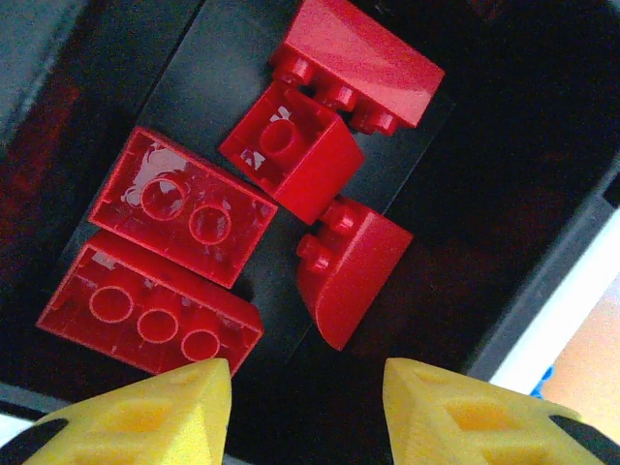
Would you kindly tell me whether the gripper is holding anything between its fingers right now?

No, there is nothing between the gripper's fingers.

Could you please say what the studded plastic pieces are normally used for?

Building things in play

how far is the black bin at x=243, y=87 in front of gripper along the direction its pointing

3 in

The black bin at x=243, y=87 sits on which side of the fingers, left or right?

left

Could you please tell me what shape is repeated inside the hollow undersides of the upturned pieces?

Round, ring-like tubes

